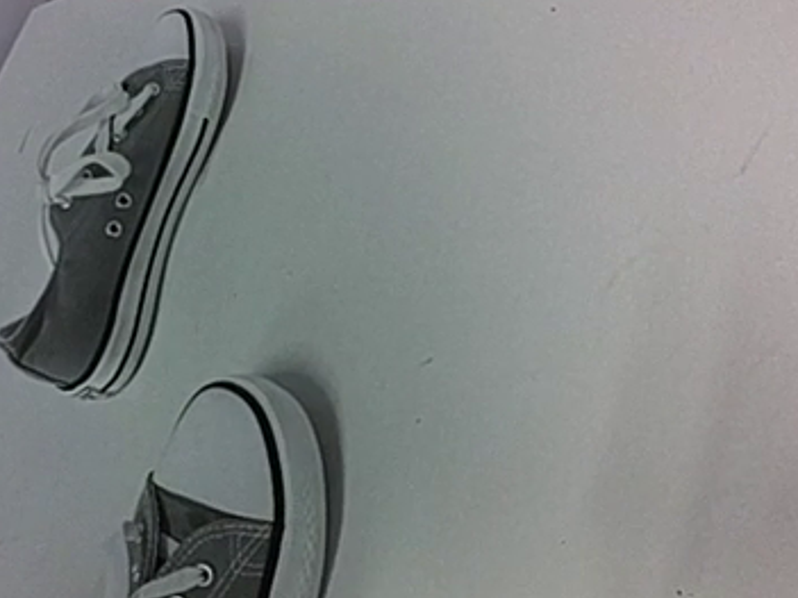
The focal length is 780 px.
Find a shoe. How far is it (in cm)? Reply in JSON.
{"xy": [121, 171], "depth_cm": 40.8}
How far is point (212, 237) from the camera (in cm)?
42.6
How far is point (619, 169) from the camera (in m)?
0.28
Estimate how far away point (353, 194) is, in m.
0.37
